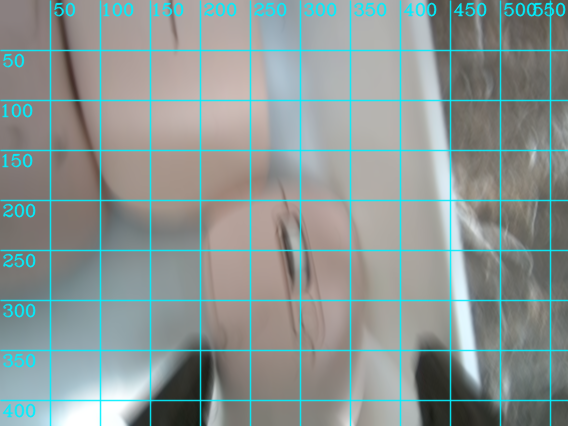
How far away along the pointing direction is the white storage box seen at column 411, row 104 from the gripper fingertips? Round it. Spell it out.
Two centimetres

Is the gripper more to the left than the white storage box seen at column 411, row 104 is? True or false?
True

